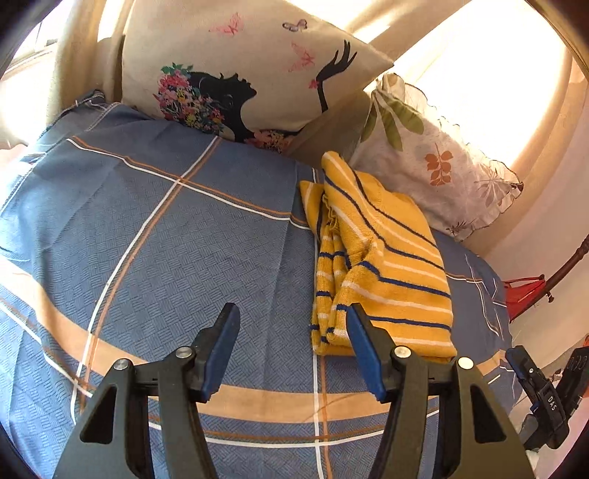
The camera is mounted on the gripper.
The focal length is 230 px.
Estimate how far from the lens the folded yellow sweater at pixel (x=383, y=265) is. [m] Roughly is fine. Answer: Around 0.20 meters
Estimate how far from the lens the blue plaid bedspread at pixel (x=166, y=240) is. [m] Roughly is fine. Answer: Around 0.19 meters
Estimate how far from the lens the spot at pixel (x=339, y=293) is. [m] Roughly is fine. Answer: Around 0.17 meters
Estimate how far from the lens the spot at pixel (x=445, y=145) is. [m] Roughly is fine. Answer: Around 0.32 meters
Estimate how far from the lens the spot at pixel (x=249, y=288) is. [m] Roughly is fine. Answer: Around 0.20 meters
